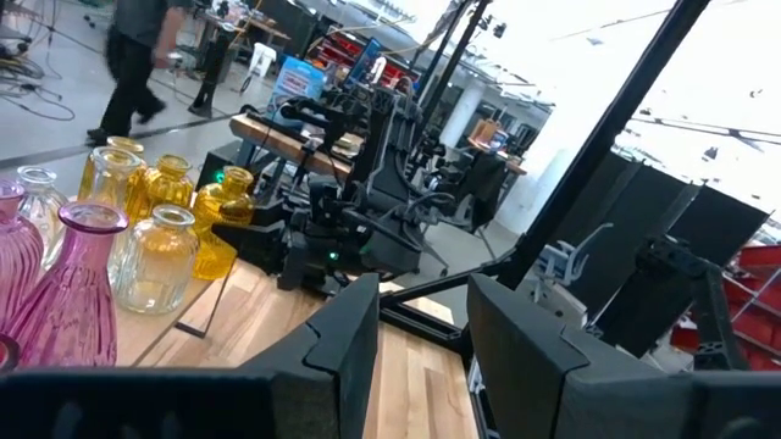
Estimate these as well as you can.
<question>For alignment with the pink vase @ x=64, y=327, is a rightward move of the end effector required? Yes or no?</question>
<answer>no</answer>
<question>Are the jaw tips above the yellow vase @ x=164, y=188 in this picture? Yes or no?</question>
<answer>no</answer>
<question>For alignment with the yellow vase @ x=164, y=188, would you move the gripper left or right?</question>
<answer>left</answer>
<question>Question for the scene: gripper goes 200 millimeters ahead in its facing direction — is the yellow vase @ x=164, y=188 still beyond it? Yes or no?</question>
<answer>yes</answer>
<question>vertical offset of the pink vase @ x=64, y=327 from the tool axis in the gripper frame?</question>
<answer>down by 8.5 centimeters</answer>
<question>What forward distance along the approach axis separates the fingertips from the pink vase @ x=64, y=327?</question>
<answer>~10.3 centimeters</answer>
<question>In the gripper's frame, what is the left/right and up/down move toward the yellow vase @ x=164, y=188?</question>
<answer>left by 24.9 centimeters / down by 5.0 centimeters</answer>
